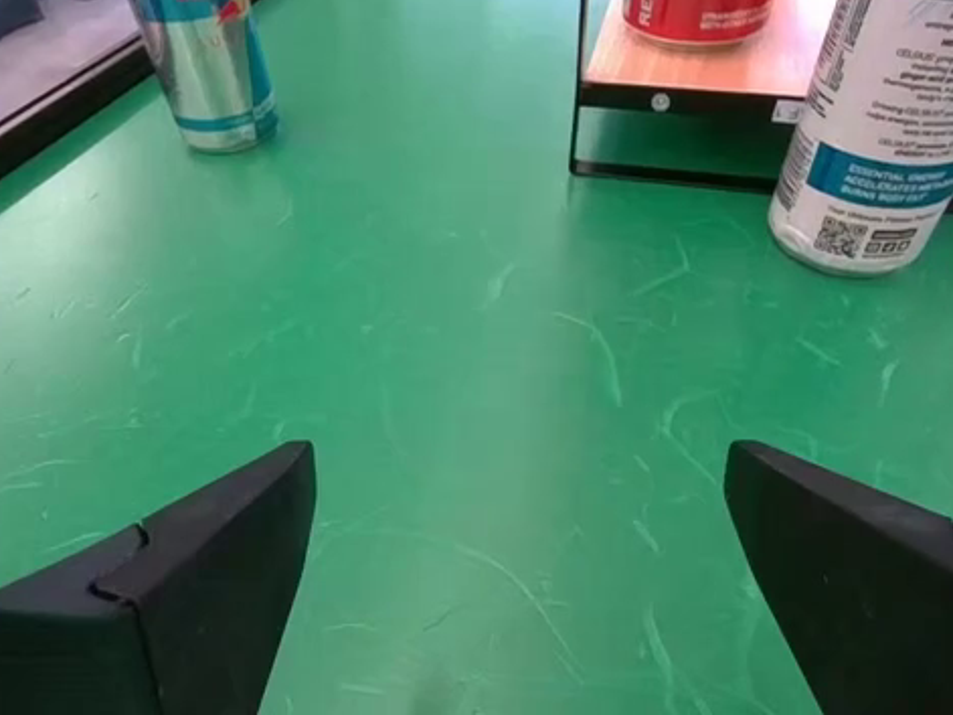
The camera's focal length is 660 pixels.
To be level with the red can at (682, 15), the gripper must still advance twenty-two centimetres.
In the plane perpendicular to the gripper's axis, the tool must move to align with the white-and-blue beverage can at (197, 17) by thirteen centimetres to the left and ten centimetres up.
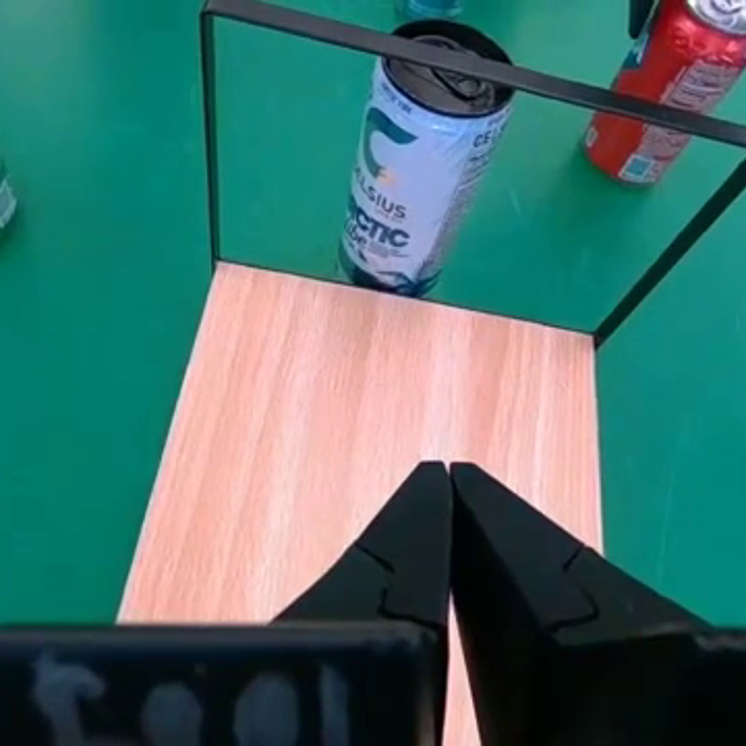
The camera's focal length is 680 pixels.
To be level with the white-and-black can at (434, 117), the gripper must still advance seventeen centimetres.
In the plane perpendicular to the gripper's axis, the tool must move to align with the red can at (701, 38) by seventeen centimetres to the right and ten centimetres up.
